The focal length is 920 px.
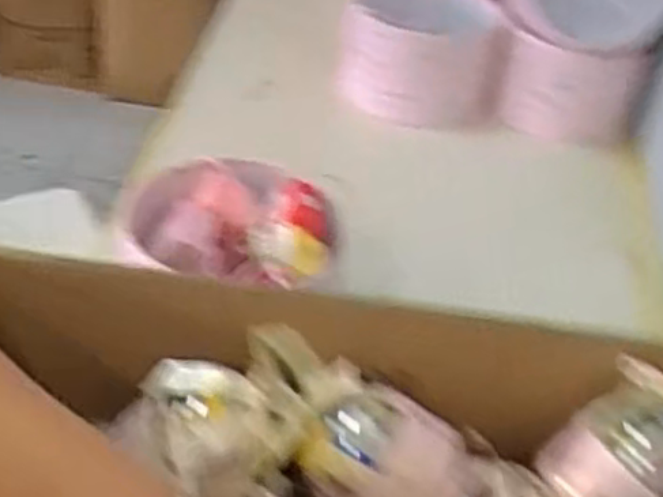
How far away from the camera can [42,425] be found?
0.830ft

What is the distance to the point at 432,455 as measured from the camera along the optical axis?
520 millimetres

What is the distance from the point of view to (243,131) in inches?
57.38

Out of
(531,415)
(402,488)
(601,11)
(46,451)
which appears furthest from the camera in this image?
(601,11)

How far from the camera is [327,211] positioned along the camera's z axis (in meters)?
0.94

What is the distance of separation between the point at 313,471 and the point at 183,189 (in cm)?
50.0

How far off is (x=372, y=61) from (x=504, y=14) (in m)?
0.24

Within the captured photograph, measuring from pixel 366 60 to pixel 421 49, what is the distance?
8.4cm

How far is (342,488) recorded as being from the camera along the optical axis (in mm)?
517

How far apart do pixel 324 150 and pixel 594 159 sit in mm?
402

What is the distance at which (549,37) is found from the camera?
4.510 ft

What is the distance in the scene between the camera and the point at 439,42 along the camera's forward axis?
140.7cm

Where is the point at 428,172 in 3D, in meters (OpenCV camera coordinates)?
(0.150, -0.118, 1.439)

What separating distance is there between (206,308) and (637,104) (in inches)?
40.02

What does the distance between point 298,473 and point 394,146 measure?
973mm

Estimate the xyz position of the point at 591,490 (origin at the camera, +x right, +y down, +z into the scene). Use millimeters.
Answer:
(145, 136, 511)

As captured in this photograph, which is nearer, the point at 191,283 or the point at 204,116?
the point at 191,283

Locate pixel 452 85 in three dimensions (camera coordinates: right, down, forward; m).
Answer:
(0.185, -0.250, 1.428)

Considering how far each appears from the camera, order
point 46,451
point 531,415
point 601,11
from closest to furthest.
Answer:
point 46,451, point 531,415, point 601,11

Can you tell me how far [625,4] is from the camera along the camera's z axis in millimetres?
1378

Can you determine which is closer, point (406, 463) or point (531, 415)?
point (406, 463)

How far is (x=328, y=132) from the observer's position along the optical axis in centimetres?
140.9

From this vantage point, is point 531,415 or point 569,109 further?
point 569,109
